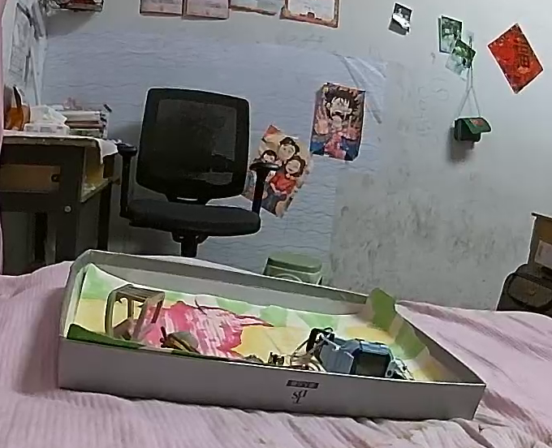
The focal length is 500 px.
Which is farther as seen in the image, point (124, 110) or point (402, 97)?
point (402, 97)

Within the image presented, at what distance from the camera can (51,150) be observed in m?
1.048

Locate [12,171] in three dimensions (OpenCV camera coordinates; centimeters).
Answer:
(-59.0, -14.1, 103.0)

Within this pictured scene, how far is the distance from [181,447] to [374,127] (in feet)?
7.797

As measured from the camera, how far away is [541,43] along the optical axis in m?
2.659

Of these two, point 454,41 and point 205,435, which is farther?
point 454,41

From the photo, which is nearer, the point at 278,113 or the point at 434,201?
the point at 278,113

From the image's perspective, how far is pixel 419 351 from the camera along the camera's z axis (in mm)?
492

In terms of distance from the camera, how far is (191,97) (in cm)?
209.5

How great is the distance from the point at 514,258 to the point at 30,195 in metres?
2.643

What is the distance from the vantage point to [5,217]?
1.231m

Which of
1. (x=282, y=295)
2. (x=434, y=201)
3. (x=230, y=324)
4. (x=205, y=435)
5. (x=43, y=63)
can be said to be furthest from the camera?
(x=434, y=201)

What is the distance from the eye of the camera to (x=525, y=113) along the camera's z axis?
8.770 feet

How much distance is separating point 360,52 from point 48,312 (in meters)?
2.298

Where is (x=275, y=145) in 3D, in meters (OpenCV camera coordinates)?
(0.005, -0.372, 2.361)

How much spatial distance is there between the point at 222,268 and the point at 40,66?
185.6 cm

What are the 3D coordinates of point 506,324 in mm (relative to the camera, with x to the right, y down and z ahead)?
(395, 149, 772)

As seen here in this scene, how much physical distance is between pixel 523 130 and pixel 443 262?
96.1cm

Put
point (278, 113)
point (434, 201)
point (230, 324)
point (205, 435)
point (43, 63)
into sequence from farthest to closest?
point (434, 201)
point (278, 113)
point (43, 63)
point (230, 324)
point (205, 435)

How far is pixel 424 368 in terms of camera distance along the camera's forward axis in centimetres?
46.8

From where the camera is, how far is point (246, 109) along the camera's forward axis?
2.150 metres

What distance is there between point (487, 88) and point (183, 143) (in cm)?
173.7

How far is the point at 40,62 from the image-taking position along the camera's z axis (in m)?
1.960
